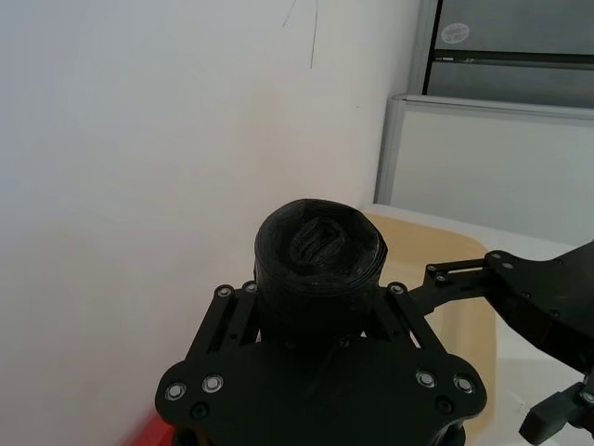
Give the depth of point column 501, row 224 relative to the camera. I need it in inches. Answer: 32.4 inches
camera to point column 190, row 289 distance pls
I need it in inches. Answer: 12.1 inches
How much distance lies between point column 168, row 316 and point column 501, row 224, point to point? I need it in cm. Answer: 78.2 centimetres
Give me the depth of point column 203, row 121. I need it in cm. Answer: 27.2 centimetres
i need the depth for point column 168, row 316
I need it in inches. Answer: 11.4 inches
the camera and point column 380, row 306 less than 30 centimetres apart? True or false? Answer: True
